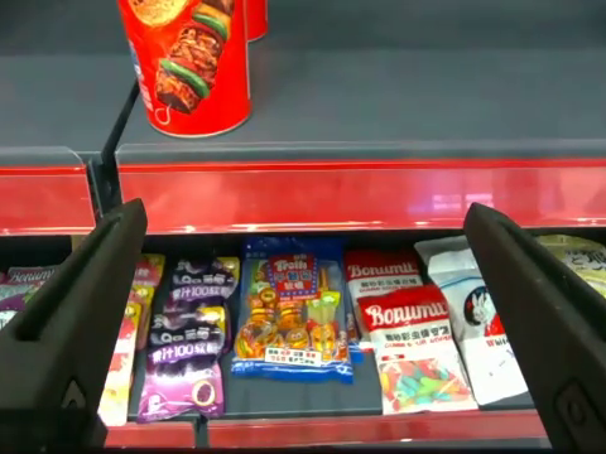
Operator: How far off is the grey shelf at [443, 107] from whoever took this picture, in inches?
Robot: That's 10.8 in.
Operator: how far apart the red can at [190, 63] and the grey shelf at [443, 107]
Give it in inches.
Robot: About 6.3 in, straight-line.
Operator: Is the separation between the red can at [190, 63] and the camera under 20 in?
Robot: yes
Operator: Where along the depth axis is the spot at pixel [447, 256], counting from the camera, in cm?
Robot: Roughly 63.7 cm from the viewpoint.
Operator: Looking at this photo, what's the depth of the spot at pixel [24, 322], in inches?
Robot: The depth is 3.0 in.
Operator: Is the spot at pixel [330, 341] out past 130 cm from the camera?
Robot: no
